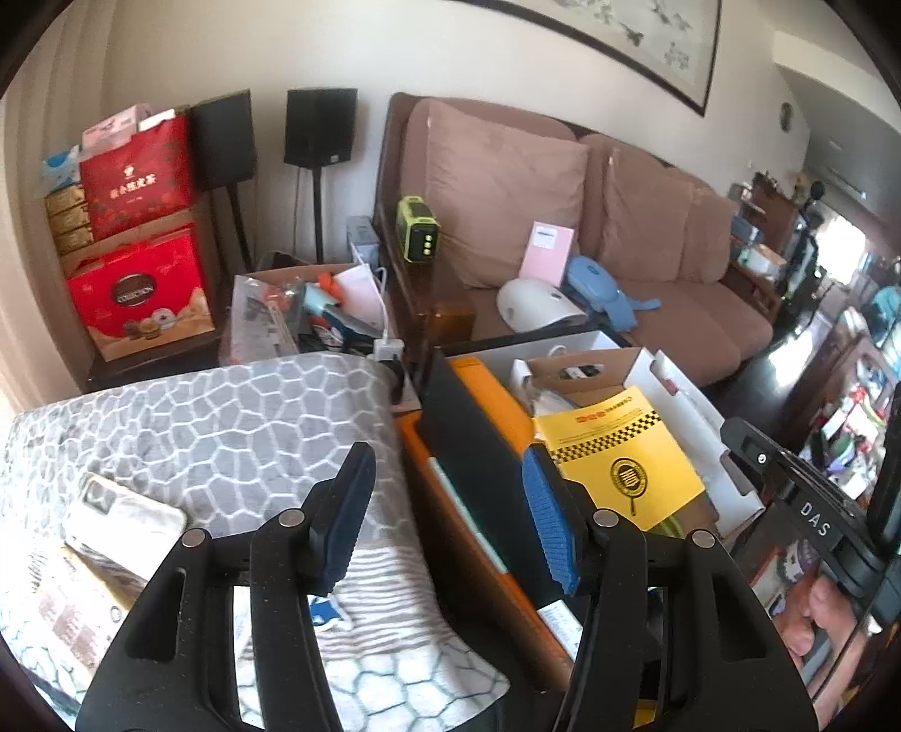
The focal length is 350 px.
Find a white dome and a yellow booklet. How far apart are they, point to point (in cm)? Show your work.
White dome: at (535, 302), depth ~ 75.6 cm
Yellow booklet: at (620, 451), depth ~ 26.4 cm
Offset across the image ~ 21.7 cm
Depth offset = 75.6 - 26.4 = 49.2 cm
Total distance = sqrt(offset across the image**2 + depth offset**2) = sqrt(21.7**2 + 49.2**2) = 53.8 cm
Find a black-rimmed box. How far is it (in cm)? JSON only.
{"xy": [445, 394], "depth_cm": 32.6}
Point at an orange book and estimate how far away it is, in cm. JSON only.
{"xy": [496, 394], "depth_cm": 30.7}
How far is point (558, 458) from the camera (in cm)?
24.5
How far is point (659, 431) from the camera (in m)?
0.270
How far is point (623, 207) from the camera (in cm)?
107.5
